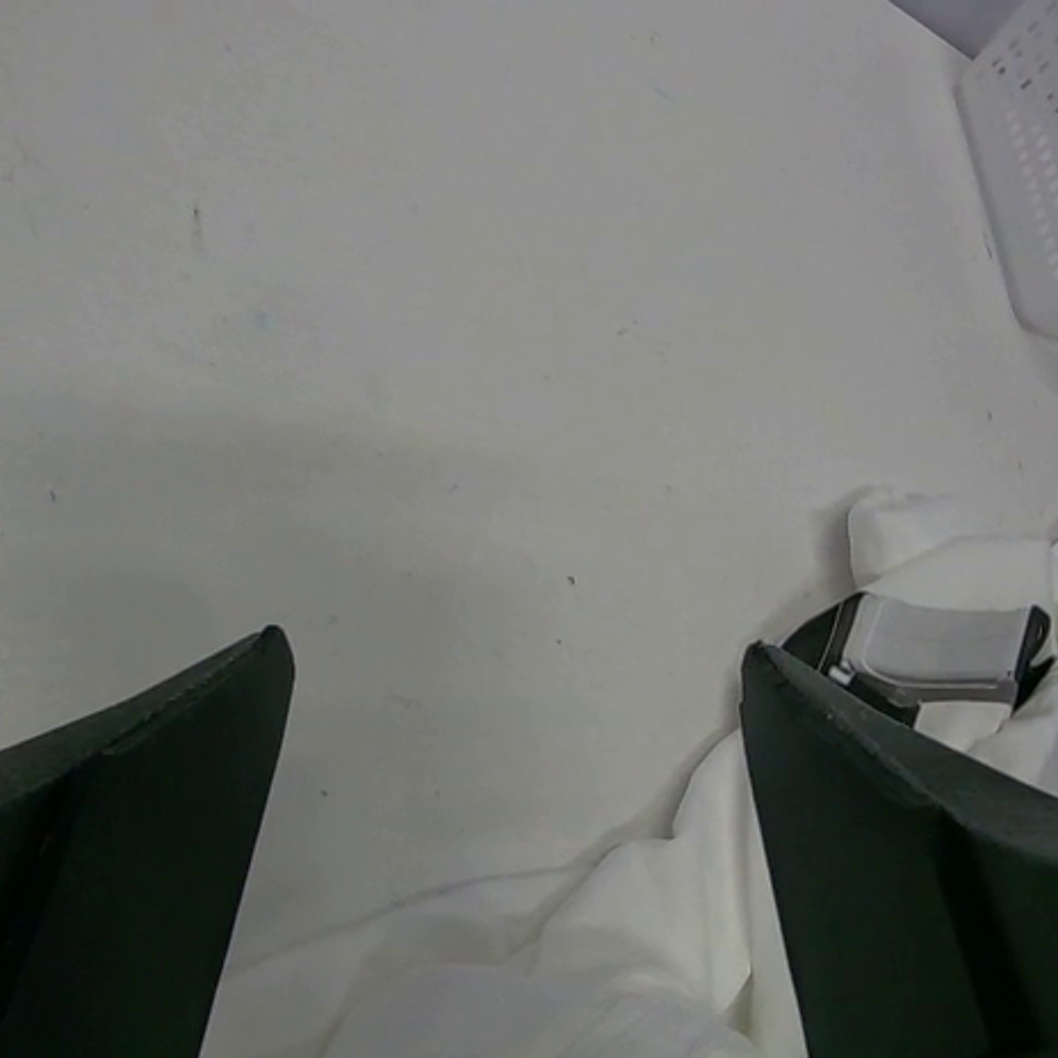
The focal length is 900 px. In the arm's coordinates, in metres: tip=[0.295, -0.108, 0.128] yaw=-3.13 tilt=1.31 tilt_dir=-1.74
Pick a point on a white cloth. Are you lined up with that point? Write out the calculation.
White cloth: at (650, 986)
Where the gripper would land if it went straight down: (283, 747)
Offset right in the picture ≈ 0.116 m
Offset up in the picture ≈ -0.061 m
Picture right, in the arm's axes = (cos(yaw), sin(yaw)) = (cos(-3.13), sin(-3.13)) = (-1.000, -0.012)
Picture up, in the arm's axes = (-sin(yaw), cos(yaw)) = (0.012, -1.000)
Move = offset right · picture right + offset up · picture up = 0.116 · (-1.000, -0.012) + (-0.061) · (0.012, -1.000) = (-0.117, 0.060) m
Target = tip + move = (0.295, -0.108) + (-0.117, 0.060) = (0.178, -0.048) m
Distance to move = √((-0.117)² + 0.060²) = 0.131 m
Lined up (within 0.02 m)? 0.131 ≥ 0.02, so no
